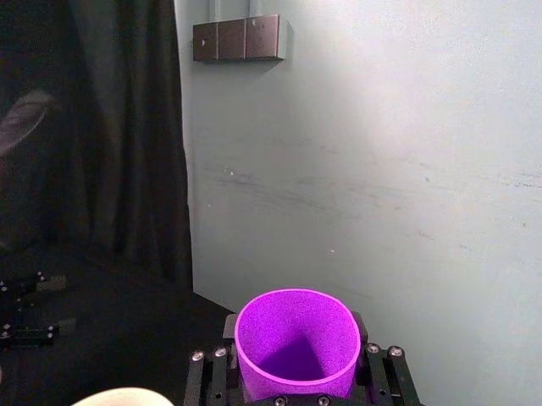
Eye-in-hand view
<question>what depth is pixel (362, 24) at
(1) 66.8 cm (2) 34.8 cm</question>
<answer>(1) 66.8 cm</answer>
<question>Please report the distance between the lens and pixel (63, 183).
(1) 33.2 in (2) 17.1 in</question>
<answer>(1) 33.2 in</answer>
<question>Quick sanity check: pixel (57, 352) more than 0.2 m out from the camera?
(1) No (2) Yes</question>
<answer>(2) Yes</answer>
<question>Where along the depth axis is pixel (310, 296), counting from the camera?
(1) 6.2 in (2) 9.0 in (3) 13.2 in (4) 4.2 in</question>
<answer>(1) 6.2 in</answer>
